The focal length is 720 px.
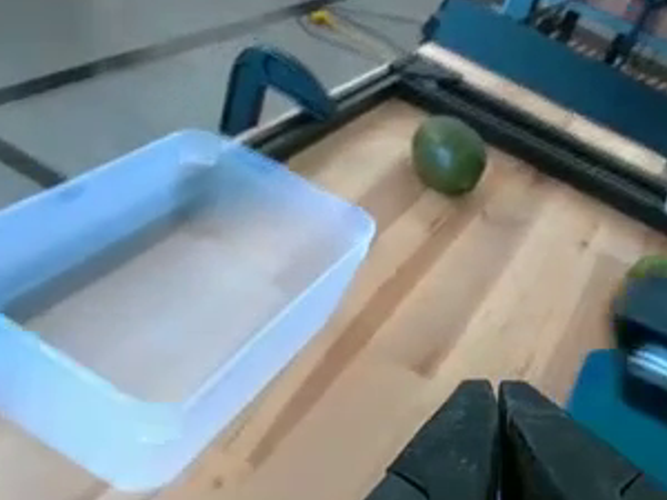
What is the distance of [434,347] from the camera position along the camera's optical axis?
433 mm

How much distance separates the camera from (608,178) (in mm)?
656

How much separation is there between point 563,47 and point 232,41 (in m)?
1.726

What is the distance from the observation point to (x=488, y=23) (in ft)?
5.350

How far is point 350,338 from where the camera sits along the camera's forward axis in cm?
42.2

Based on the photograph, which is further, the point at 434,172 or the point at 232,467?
the point at 434,172

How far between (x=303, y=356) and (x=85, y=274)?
0.398 ft

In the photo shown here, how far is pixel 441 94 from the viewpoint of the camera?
0.710 m

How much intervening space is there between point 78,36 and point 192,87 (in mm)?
438

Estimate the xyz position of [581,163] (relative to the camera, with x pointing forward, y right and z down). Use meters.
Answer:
(0.671, 0.238, -0.084)

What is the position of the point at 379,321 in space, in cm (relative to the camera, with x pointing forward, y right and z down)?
(44.2, 2.9, 4.4)

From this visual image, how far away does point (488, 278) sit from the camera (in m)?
0.507

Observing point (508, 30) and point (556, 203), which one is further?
point (508, 30)

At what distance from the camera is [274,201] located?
432 millimetres

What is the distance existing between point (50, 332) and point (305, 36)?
2.985m

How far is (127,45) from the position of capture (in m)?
2.713

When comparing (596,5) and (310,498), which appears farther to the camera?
(596,5)
